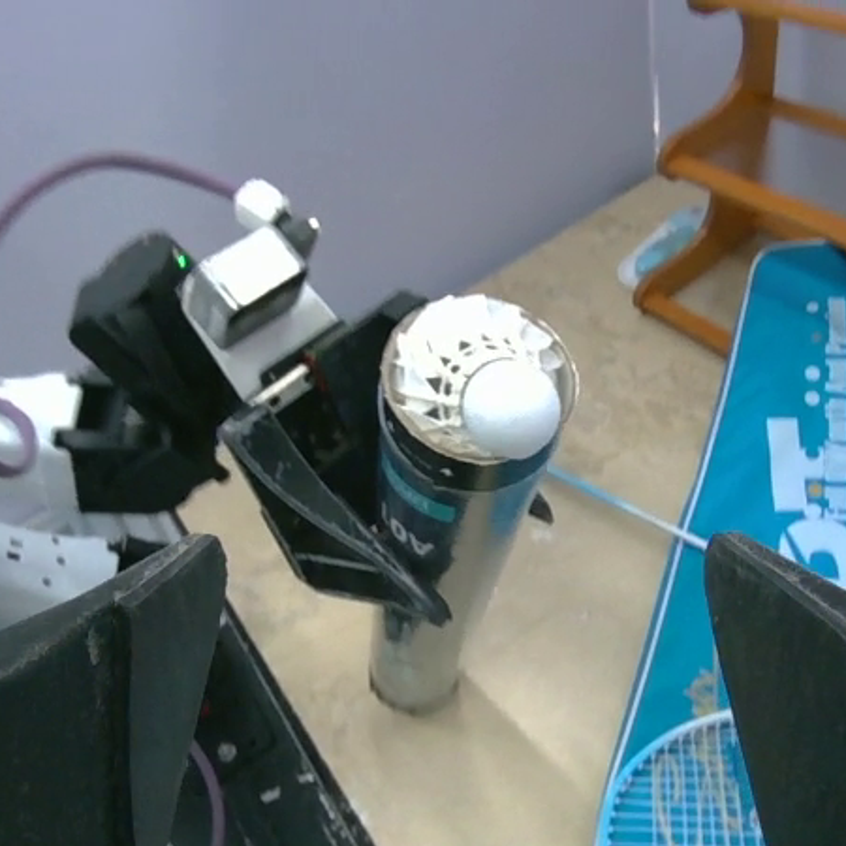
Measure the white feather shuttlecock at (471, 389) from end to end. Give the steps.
Physical size ≈ 5.4 cm
Edge pixels: (437, 447), (519, 310)
Size in pixels = sqrt((519 - 437)^2 + (447 - 310)^2) = 160 px
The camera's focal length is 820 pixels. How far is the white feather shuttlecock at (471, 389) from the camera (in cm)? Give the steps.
Distance = focal length * physical size / size in pixels = 820 * 5.4 / 160 = 27.7 cm
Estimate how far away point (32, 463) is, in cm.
43.2
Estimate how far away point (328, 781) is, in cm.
60.5
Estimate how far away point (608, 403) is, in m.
0.784
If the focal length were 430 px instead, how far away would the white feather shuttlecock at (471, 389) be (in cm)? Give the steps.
Distance = focal length * physical size / size in pixels = 430 * 5.4 / 160 = 14.5 cm
